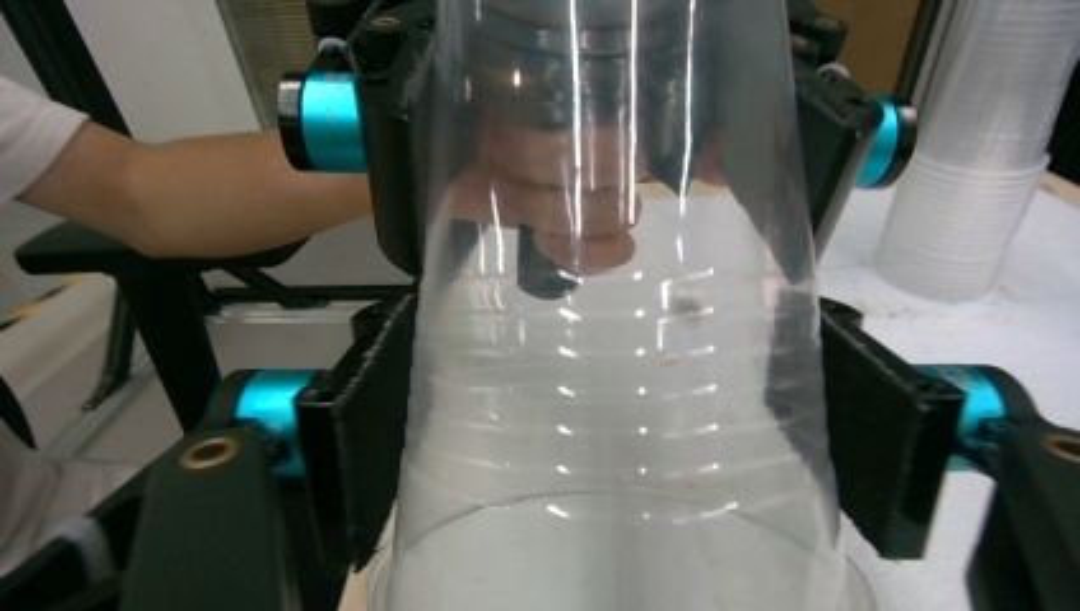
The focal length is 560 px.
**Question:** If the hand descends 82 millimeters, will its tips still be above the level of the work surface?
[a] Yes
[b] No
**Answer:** a

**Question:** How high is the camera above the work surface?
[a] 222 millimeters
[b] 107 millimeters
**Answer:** a

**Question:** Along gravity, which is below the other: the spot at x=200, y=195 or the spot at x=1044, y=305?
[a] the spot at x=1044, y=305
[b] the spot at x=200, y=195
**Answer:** a

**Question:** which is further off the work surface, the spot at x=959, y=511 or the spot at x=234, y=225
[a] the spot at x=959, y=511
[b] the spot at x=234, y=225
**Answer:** b

